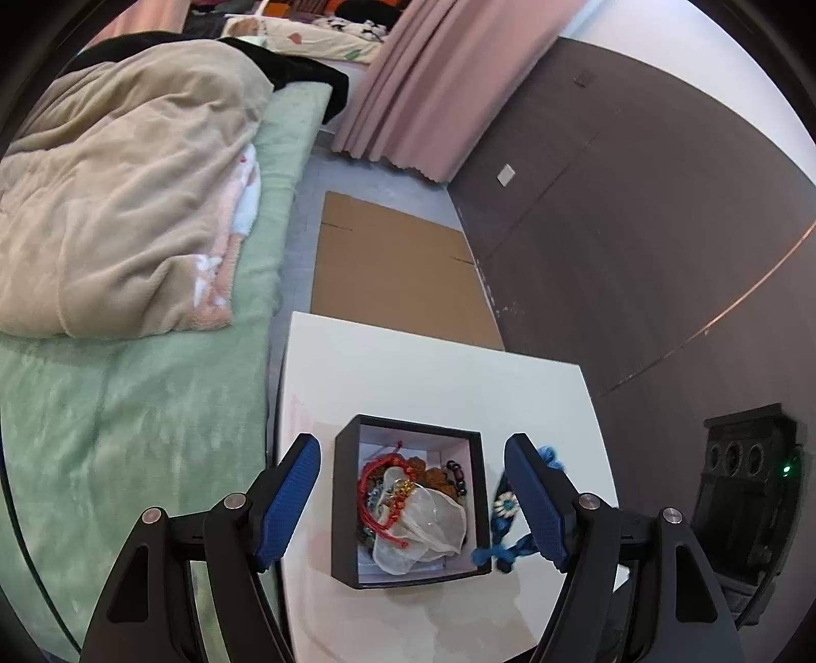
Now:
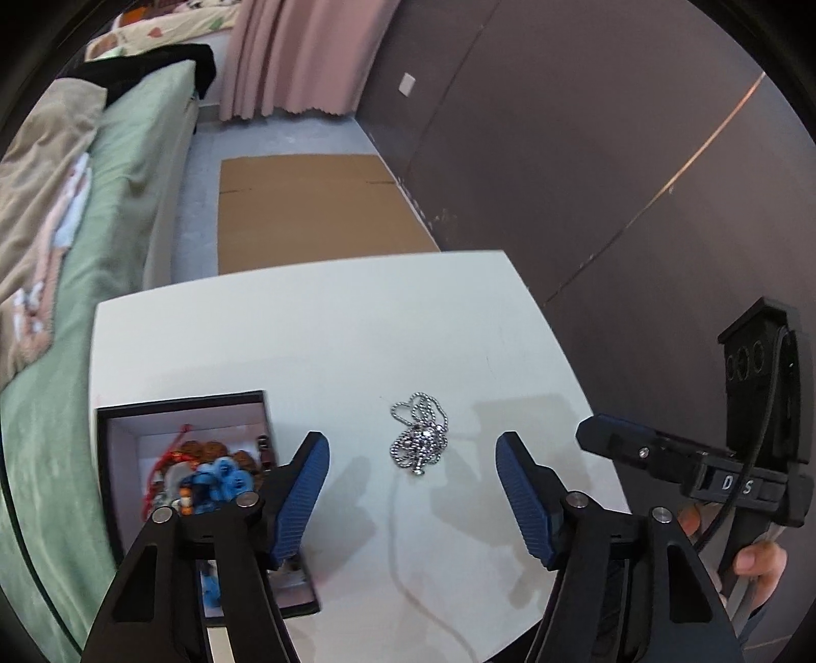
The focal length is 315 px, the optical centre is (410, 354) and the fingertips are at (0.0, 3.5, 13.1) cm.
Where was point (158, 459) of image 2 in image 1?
[372, 461]
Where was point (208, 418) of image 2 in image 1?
[414, 440]
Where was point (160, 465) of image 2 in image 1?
[378, 465]
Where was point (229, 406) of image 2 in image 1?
[440, 436]
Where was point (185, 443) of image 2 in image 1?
[390, 454]
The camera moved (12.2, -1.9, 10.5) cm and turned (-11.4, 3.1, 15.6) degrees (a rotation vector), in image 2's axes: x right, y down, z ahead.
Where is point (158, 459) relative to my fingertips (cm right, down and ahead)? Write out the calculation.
Match in image 1: (372, 461)
Lens distortion: too large to triangulate
Estimated depth ≈ 14.4 cm
Right of the camera ≈ -16.0 cm
Down from the camera ≈ 6.7 cm
Offset = (right, down, depth) − fingertips = (-16.0, 6.7, 14.4) − (0.0, 3.5, 13.1) = (-16.0, 3.2, 1.3) cm
Between the fingers? no
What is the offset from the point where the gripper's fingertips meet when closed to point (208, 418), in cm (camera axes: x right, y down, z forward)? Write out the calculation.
Match in image 1: (414, 440)
Lens distortion: too large to triangulate
Estimated depth ≈ 14.9 cm
Right of the camera ≈ -11.4 cm
Down from the camera ≈ 3.6 cm
Offset = (right, down, depth) − fingertips = (-11.4, 3.6, 14.9) − (0.0, 3.5, 13.1) = (-11.4, 0.1, 1.8) cm
Between the fingers? no
